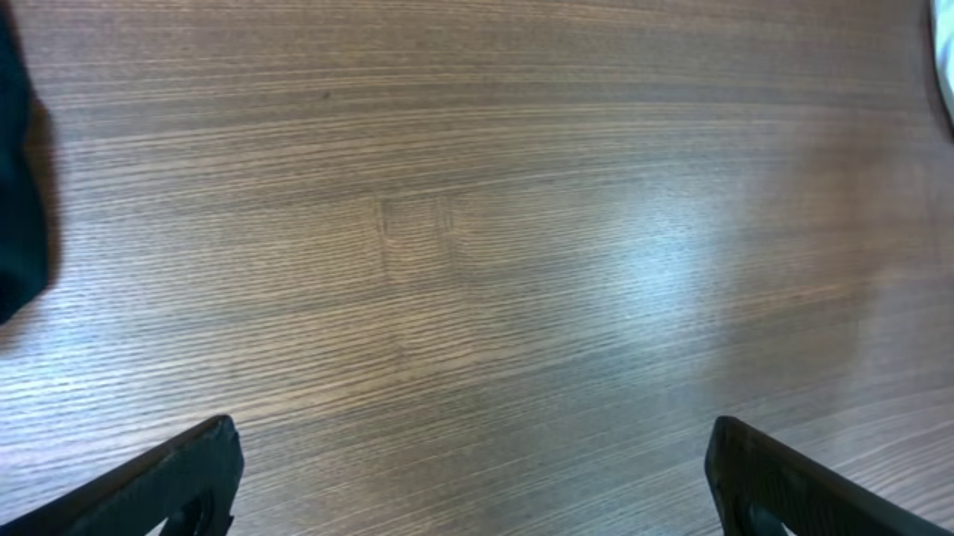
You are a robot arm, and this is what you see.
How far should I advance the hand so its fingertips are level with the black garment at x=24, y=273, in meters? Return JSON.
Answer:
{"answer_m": 0.10}
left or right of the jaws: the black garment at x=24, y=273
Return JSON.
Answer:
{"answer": "left"}
